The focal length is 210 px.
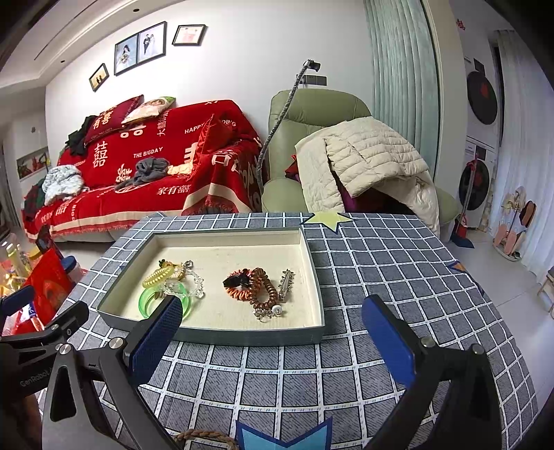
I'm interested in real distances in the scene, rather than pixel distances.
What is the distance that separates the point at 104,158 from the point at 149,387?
2.17 meters

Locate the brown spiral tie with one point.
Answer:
(262, 289)

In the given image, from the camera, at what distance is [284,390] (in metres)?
0.17

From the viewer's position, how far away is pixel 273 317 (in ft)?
0.82

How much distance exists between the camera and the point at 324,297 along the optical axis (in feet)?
0.91

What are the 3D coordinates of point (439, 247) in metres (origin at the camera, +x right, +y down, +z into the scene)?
(0.366, 0.024, 0.355)

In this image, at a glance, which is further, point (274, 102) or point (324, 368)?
point (274, 102)

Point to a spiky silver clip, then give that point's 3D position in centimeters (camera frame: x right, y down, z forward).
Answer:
(286, 282), at (2.1, 6.5, 29.6)

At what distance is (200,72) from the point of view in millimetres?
1398

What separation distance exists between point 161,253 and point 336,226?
0.36 meters

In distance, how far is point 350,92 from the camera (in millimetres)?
1441

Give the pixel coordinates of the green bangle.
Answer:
(146, 299)

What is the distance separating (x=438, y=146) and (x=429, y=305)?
1222 mm

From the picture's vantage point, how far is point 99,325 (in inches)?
8.58

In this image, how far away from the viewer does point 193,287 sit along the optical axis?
29.6 centimetres

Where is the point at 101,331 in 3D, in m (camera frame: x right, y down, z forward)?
(-0.242, 0.136, 0.209)

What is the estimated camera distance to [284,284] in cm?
29.3

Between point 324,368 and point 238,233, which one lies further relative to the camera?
point 238,233

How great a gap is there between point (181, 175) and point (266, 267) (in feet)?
3.92

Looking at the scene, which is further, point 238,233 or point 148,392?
point 238,233
